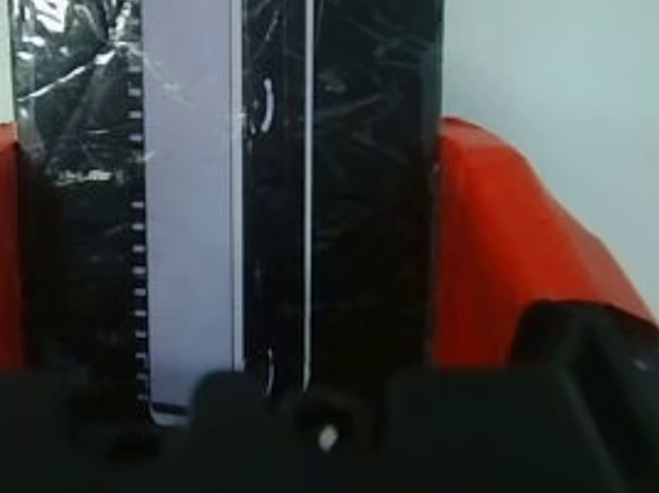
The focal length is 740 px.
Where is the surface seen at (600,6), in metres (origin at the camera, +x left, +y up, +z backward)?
(-0.063, 0.057, -0.181)

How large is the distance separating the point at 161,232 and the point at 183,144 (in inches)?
0.55

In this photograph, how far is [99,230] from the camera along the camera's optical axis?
11.0cm

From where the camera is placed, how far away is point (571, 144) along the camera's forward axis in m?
0.170

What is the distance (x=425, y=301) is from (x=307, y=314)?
0.061 feet

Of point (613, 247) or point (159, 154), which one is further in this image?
point (613, 247)

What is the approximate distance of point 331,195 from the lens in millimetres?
113

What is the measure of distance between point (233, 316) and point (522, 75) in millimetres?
95

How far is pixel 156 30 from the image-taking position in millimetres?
106

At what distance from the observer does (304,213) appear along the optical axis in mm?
112

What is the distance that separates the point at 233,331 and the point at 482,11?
0.102 meters

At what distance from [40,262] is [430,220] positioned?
6.0cm

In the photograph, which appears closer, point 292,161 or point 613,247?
point 292,161

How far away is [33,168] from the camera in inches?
4.28

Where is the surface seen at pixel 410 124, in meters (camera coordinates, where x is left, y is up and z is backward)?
(-0.012, 0.018, -0.114)

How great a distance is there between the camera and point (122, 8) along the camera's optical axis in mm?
105

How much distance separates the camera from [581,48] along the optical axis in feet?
0.580

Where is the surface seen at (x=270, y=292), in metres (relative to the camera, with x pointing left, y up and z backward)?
(0.009, -0.007, -0.113)

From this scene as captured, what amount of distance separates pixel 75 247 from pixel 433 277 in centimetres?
5.5

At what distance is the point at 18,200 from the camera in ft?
0.359
